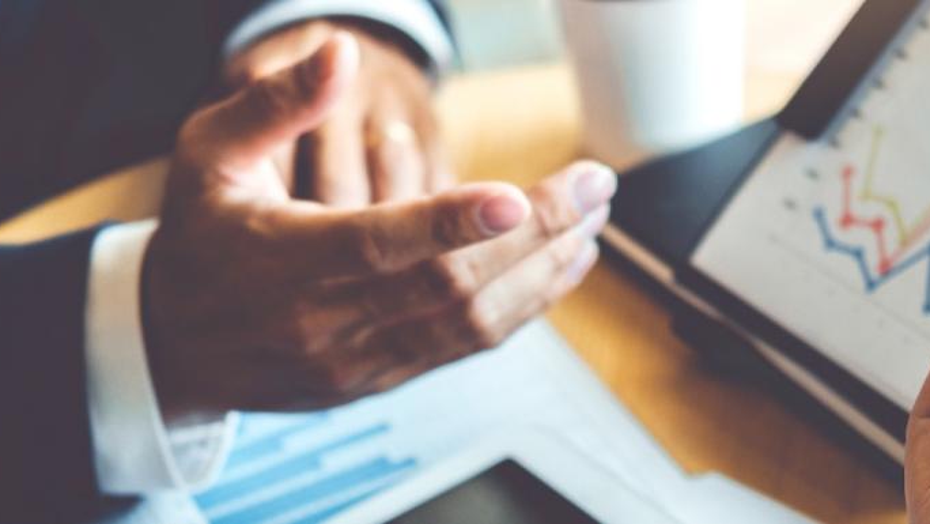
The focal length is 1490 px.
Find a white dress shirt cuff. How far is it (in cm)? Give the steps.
Location: (133, 387)
Opposite edges: (99, 232), (162, 489)
Apparent size = √((162 - 99)² + (489 - 232)²) = 265 px
Actual size ≈ 9.5 cm
Depth = focal length · actual size / apparent size = 1490 · 9.5 / 265 = 53.4 cm
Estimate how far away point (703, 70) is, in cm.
62.3
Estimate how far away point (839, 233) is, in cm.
52.7
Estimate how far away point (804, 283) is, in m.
0.528
